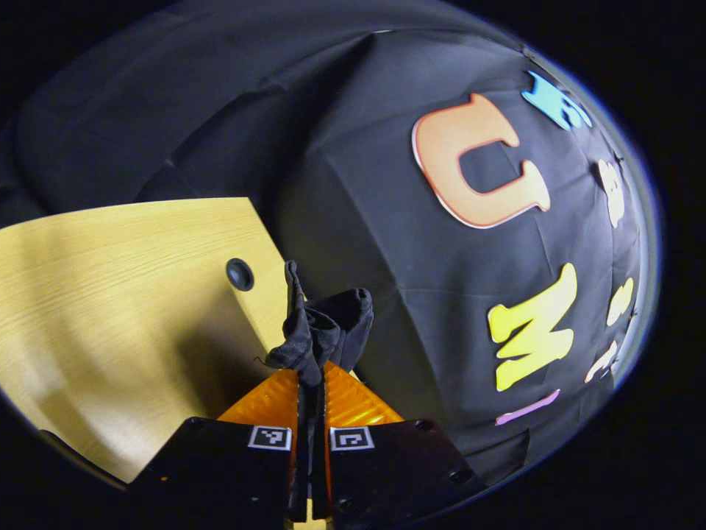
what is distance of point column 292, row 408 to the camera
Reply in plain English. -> I'd say 8.2 cm.
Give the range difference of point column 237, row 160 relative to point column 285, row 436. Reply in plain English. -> About 35.9 cm.
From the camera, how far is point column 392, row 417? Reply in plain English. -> 7.8 cm, roughly.
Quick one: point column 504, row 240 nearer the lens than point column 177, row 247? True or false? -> False.
